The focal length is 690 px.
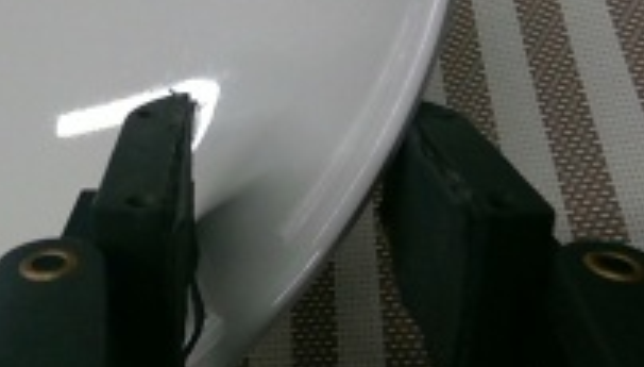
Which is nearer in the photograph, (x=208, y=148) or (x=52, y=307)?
(x=52, y=307)

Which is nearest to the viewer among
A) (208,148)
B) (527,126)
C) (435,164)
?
(435,164)

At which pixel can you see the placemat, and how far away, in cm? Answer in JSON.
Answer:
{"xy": [636, 43], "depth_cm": 18.8}

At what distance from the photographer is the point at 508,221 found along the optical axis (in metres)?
0.07

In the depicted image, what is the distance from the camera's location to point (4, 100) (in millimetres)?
148

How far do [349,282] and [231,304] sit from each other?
3.73 inches

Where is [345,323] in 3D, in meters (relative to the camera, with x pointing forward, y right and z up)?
(0.174, 0.005, -0.033)

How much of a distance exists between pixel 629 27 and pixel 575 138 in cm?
3.7

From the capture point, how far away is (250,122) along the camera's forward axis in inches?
4.15

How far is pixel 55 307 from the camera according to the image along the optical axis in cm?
6.1

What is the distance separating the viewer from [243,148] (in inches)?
4.02

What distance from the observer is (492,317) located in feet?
0.25

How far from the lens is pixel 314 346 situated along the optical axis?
17.4 centimetres

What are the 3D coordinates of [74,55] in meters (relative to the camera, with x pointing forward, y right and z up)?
(0.146, -0.055, 0.028)

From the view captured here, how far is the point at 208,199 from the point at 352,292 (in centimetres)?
8.4

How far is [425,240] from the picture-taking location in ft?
0.28

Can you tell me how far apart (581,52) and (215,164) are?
126 mm

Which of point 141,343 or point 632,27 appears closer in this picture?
point 141,343
